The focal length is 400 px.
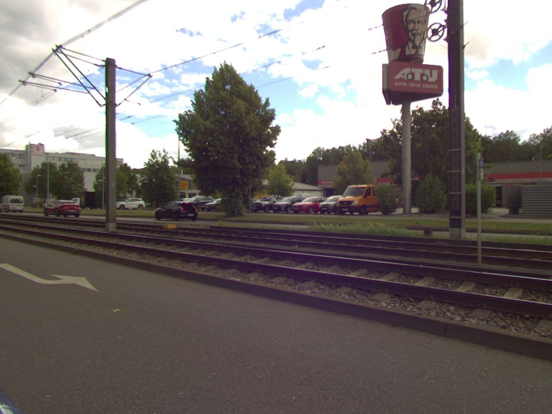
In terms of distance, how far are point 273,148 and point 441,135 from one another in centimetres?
1346

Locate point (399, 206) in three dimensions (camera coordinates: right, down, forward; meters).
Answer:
(8.65, -0.06, 27.05)

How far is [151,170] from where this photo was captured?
2072 inches

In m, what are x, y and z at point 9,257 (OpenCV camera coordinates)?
(-7.20, 1.31, 11.34)

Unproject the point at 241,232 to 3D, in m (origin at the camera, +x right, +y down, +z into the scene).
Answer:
(-1.34, 0.98, 15.94)

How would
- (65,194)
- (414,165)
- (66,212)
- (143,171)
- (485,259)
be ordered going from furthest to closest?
(65,194)
(143,171)
(66,212)
(414,165)
(485,259)

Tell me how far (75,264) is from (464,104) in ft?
35.3

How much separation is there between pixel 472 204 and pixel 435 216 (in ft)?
8.93

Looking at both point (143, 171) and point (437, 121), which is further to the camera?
point (143, 171)

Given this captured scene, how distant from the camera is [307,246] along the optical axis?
11166mm

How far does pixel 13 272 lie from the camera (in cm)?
898

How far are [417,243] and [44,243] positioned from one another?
11546 mm

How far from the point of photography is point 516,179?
56179 millimetres

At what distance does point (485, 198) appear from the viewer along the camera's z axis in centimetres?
691

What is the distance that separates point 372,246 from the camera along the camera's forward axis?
11.2 meters

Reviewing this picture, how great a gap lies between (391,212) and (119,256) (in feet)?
69.3

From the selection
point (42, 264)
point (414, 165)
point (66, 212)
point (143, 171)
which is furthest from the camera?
point (143, 171)

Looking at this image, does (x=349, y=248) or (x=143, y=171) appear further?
(x=143, y=171)

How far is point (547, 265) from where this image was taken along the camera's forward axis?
7.00 m

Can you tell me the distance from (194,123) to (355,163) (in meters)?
23.6

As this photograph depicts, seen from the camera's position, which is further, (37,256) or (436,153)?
(436,153)

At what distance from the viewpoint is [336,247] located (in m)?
10.4

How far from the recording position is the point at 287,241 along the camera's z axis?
13555 mm
